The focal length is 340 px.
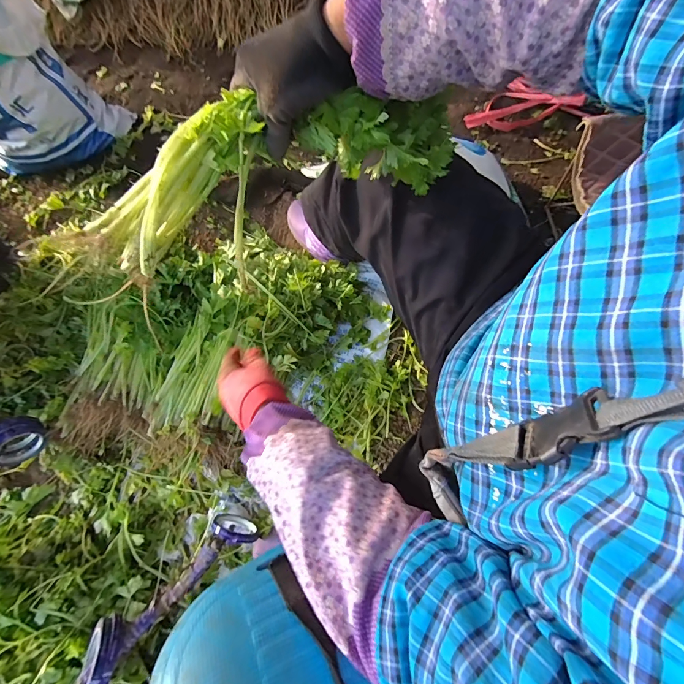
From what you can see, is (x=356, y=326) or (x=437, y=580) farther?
(x=356, y=326)

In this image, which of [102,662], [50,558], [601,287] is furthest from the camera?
[50,558]

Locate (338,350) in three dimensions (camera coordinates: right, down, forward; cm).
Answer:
(-0.8, 2.0, 82.0)

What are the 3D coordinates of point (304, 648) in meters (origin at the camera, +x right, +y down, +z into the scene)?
(-0.028, 0.235, 0.264)

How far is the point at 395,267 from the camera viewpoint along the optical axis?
473 mm

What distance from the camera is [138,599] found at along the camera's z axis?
2.137ft

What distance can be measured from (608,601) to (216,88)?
158.9 cm

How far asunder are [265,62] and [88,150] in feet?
3.96

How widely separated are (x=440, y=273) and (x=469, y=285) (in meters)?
0.04

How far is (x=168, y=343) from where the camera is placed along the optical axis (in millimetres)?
751

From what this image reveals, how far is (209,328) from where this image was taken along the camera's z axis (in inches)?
28.50

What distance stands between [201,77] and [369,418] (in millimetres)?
1352

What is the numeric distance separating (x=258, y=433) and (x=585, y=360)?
0.951ft

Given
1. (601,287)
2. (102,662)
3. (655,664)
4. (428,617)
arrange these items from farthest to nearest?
(102,662), (428,617), (601,287), (655,664)

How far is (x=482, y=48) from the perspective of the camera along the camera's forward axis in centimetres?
25.5

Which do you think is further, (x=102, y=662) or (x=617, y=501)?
(x=102, y=662)

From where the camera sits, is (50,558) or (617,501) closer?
(617,501)

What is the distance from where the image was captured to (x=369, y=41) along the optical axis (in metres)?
0.26

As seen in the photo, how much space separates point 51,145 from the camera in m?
1.06

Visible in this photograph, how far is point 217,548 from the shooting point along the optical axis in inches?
21.57

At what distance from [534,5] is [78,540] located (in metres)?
1.05

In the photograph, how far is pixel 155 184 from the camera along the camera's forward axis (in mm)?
327

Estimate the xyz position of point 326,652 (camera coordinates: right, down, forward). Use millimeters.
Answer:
(-11, 232, 257)
